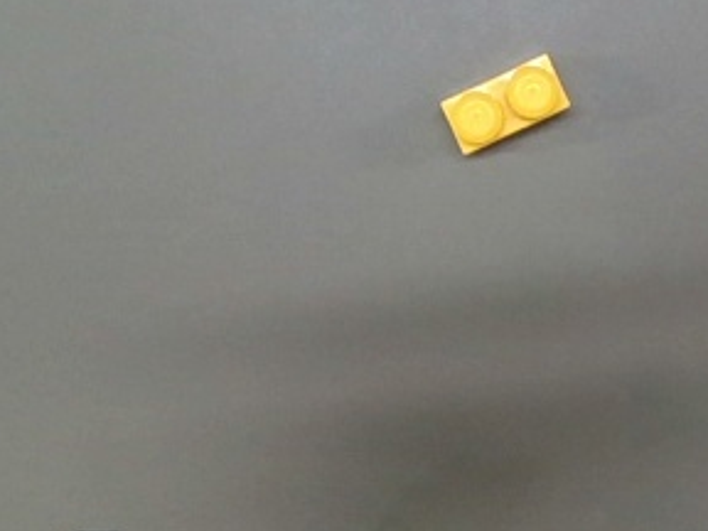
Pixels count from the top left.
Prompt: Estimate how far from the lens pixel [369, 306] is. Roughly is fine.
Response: 0.56 m

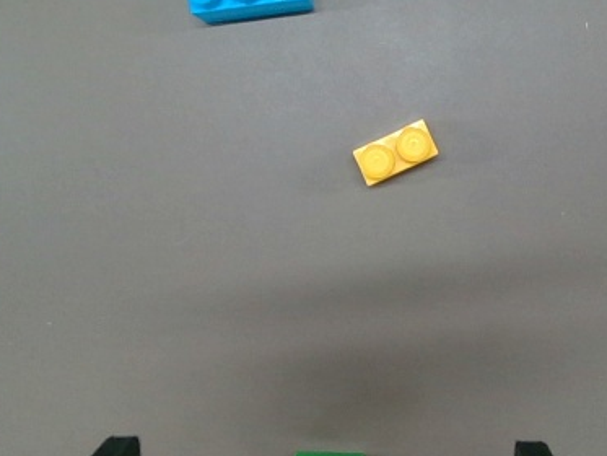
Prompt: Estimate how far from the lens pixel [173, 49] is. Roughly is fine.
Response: 0.55 m

